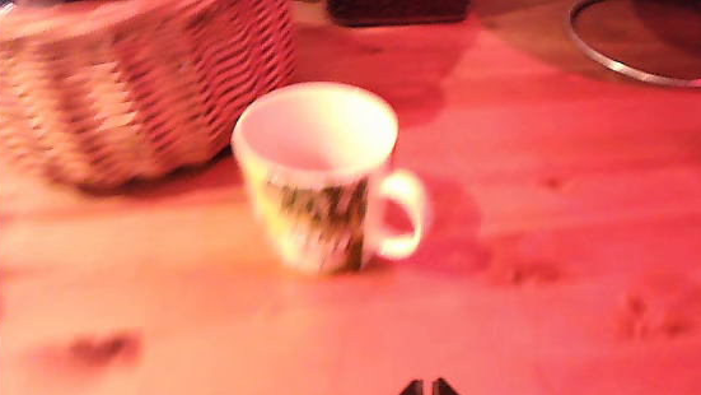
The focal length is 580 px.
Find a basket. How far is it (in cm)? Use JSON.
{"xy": [132, 74], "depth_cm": 30.6}
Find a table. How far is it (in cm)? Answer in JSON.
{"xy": [603, 342], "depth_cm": 31.5}
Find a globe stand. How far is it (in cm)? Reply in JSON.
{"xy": [666, 38], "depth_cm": 55.2}
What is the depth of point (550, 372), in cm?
30.0
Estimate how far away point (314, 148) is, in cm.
34.5
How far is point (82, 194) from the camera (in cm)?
36.6
